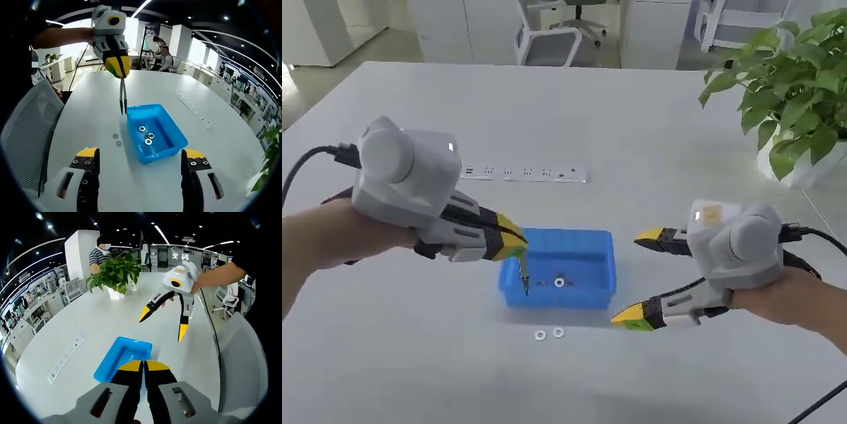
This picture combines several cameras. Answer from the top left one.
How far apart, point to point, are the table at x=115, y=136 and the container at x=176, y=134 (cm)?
Close to 16.8 cm.
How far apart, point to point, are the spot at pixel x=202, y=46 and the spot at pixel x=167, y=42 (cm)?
Close to 207.4 cm.
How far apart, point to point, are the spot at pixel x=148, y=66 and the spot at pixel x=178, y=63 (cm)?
Close to 84.4 cm.
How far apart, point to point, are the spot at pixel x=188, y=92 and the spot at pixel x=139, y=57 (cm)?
Close to 182.0 cm.
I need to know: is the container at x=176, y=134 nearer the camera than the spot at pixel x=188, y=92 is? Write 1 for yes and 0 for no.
1
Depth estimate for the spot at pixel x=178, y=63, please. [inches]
I'd estimate 81.8 in.
